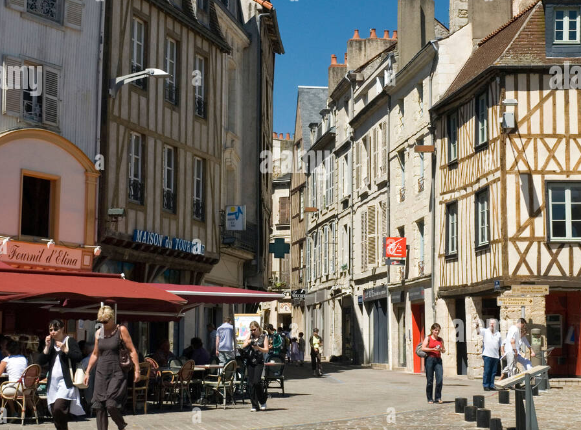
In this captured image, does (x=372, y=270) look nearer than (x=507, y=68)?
No

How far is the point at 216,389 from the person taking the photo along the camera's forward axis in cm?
1697

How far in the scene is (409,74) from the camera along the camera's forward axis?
31796mm

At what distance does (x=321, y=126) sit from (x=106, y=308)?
38191 millimetres

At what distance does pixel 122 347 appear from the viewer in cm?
1060

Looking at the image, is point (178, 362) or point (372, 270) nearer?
point (178, 362)

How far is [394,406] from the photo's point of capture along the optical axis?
55.7 feet

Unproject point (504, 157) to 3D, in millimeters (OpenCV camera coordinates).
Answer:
(5012, -1348, 24598)

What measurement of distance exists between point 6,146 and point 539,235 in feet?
40.2

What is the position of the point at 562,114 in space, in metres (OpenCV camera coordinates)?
(6.36, -2.35, 24.57)

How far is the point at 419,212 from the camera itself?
30.9 meters

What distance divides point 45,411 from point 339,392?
24.6 ft

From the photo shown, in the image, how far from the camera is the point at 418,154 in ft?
103

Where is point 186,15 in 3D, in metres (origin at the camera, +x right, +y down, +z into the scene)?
(-2.51, -4.83, 25.46)

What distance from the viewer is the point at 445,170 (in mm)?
28683

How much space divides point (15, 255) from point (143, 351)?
18.1 ft

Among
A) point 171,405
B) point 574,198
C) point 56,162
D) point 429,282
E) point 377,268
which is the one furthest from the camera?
point 377,268

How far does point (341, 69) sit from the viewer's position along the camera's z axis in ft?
155

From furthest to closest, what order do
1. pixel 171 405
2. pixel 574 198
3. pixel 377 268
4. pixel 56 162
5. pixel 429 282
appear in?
pixel 377 268 > pixel 429 282 > pixel 574 198 > pixel 56 162 > pixel 171 405

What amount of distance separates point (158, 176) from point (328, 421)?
1066 cm

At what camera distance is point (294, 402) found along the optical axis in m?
17.9

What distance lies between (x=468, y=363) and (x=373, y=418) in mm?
12360
